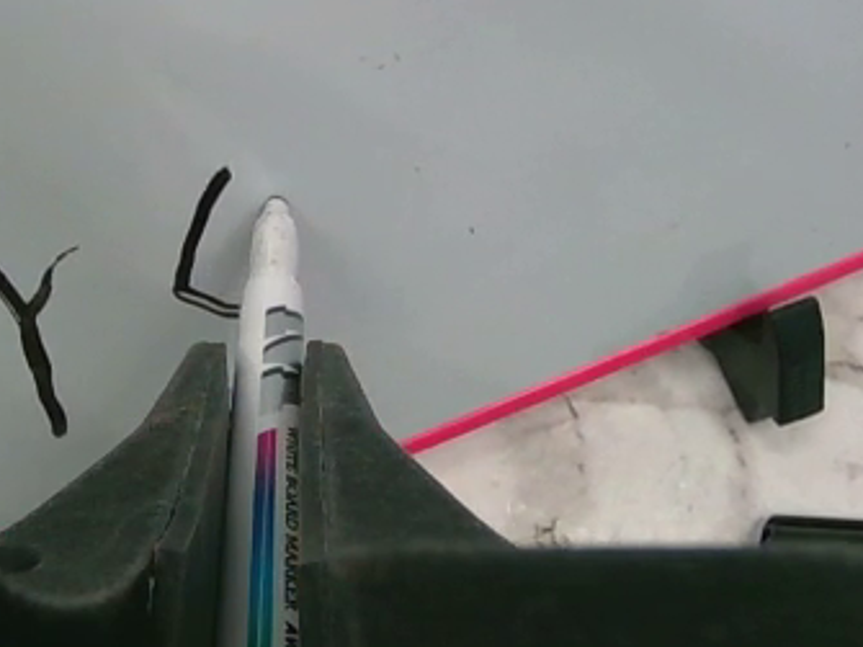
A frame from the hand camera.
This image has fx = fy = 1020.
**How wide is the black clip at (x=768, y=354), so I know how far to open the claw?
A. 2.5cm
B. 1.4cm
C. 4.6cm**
A.

